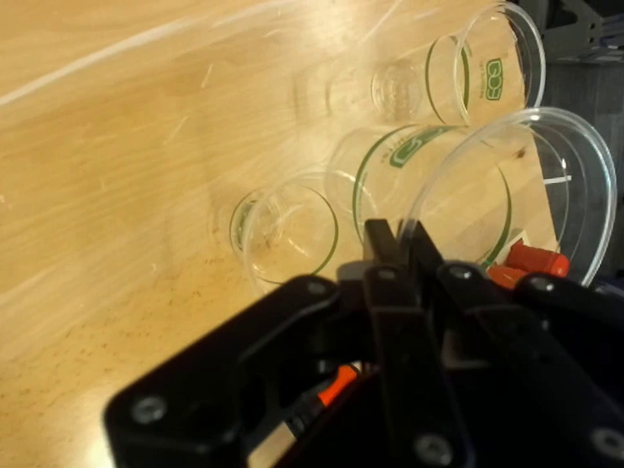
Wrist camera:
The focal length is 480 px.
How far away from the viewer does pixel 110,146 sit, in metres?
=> Approximately 0.331 m.
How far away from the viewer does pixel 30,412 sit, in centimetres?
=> I'd say 32.4 cm.
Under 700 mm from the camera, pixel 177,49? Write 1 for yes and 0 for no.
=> 1
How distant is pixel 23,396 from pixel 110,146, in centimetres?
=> I get 17.7 cm.
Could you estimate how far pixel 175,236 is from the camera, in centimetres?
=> I'd say 35.5 cm.
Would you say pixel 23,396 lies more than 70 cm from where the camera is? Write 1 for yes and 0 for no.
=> 0
